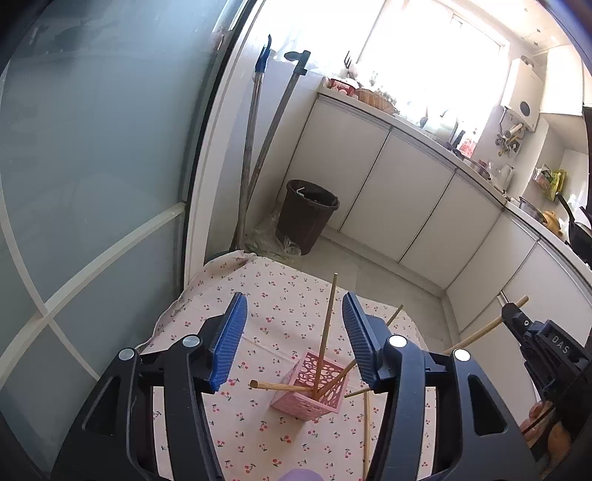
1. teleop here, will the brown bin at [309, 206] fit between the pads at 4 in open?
Nope.
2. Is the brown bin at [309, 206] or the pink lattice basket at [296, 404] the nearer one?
Of the two, the brown bin at [309, 206] and the pink lattice basket at [296, 404], the one nearest the camera is the pink lattice basket.
